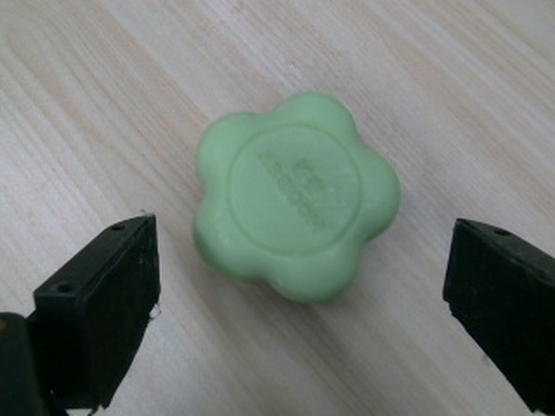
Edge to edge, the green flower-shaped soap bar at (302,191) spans 0.059 m.
